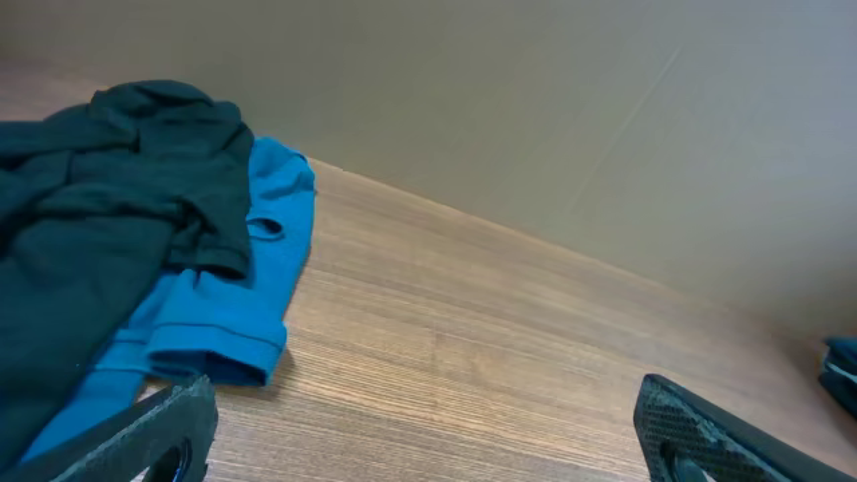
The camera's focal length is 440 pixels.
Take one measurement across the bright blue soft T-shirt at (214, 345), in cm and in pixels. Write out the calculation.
Real size ≈ 10.1 cm
Edges: (147, 296), (266, 384)
Apparent size = sqrt((266 - 147)^2 + (384 - 296)^2) = 148 px
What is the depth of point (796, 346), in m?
0.703
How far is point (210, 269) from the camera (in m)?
0.325
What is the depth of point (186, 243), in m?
0.324
